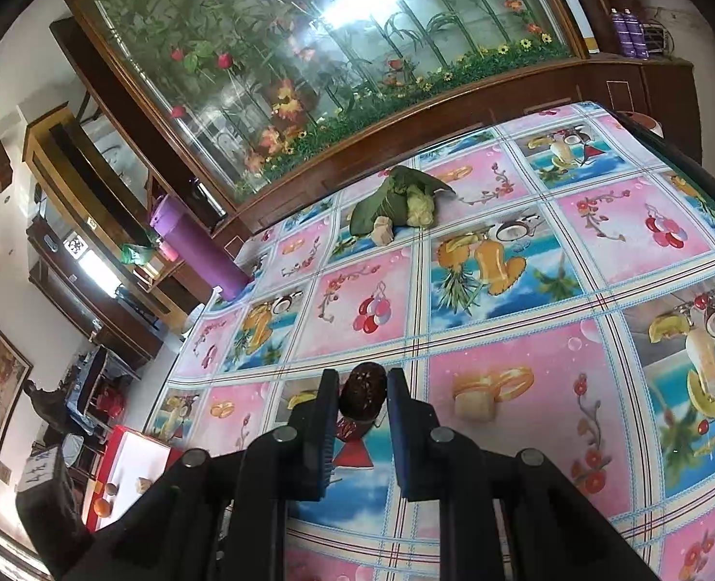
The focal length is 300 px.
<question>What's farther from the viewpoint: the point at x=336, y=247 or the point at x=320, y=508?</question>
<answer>point at x=336, y=247</answer>
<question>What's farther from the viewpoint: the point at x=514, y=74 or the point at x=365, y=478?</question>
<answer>point at x=514, y=74</answer>
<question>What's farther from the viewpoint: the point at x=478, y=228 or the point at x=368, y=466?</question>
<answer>point at x=478, y=228</answer>
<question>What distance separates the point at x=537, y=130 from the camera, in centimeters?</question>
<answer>31.2</answer>
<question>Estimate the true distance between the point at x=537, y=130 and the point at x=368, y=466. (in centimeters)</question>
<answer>43.8</answer>
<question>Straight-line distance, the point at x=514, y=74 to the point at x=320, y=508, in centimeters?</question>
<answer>127.9</answer>
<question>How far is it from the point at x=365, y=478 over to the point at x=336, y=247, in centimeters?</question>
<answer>31.0</answer>
